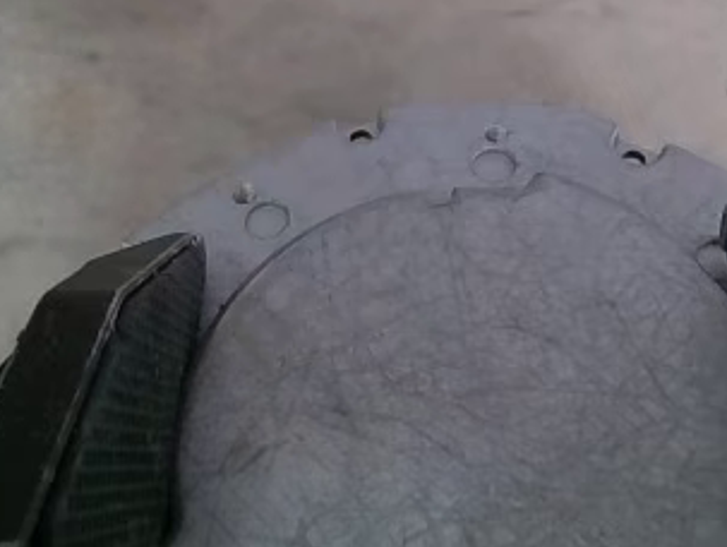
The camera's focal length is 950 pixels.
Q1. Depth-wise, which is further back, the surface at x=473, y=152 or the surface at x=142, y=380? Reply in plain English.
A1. Probably the surface at x=473, y=152.

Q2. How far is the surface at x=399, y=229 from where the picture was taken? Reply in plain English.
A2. The surface at x=399, y=229 sits about 100 millimetres away.

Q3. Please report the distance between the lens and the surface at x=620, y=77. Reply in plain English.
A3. The surface at x=620, y=77 sits about 167 millimetres away.

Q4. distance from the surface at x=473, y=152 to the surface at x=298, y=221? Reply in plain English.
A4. Approximately 21 millimetres.

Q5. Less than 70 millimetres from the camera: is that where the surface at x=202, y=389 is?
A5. nope

